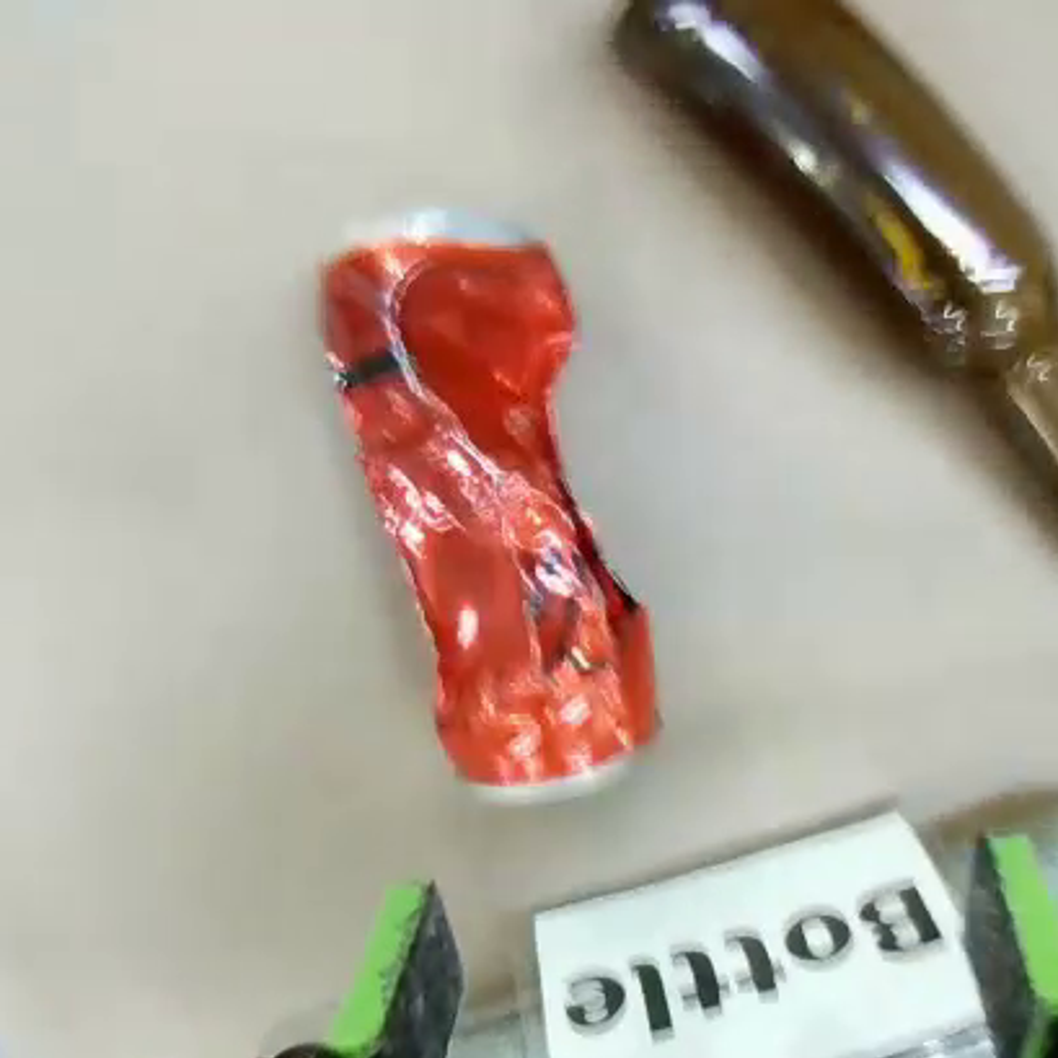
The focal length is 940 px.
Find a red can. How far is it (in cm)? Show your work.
Pixel: (492, 554)
Endpoints: (421, 215), (562, 780)
Span in pixels = √((562 - 421)² + (780 - 215)²) = 582 px
True span ≈ 12.4 cm
Depth = focal length × true span / span in pixels = 940 × 12.4 / 582 = 20.0 cm
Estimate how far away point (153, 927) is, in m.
0.259
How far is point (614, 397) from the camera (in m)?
0.231
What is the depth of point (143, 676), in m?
0.243
